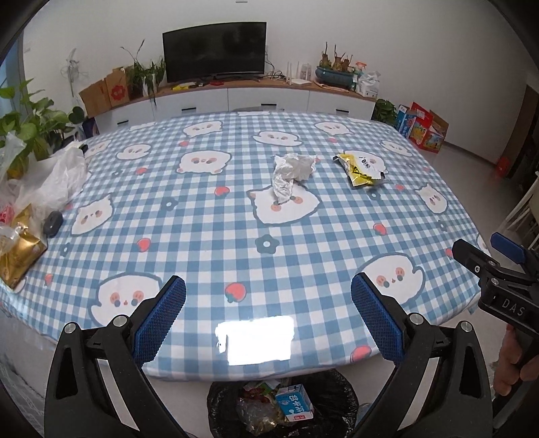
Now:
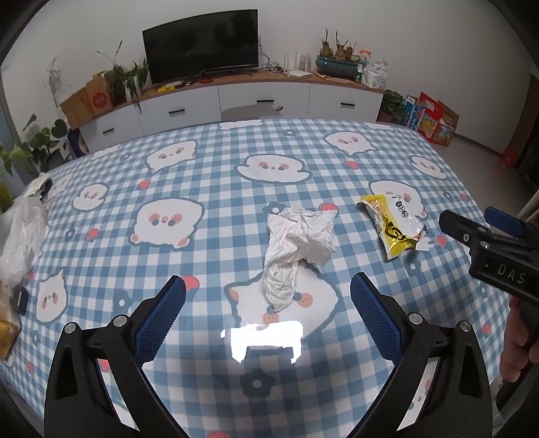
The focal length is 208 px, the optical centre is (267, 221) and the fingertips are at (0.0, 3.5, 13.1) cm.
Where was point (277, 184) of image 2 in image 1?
[280, 146]
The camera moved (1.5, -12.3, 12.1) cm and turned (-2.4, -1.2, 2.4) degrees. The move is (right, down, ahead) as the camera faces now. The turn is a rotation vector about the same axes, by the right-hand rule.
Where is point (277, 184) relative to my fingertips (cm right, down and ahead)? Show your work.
Same point in image 1: (280, 146)
Lens distortion: too large to triangulate
Depth: about 28.4 cm
Right of the camera = (x - centre x) * depth / focal length = (277 - 267) * 28.4 / 208 = 1.4 cm
Down from the camera = (y - centre y) * depth / focal length = (184 - 221) * 28.4 / 208 = -5.1 cm
Offset = (right, down, depth) - fingertips = (1.4, -5.1, 28.4) - (0.0, 3.5, 13.1) = (1.4, -8.6, 15.3) cm
Between the fingers? no
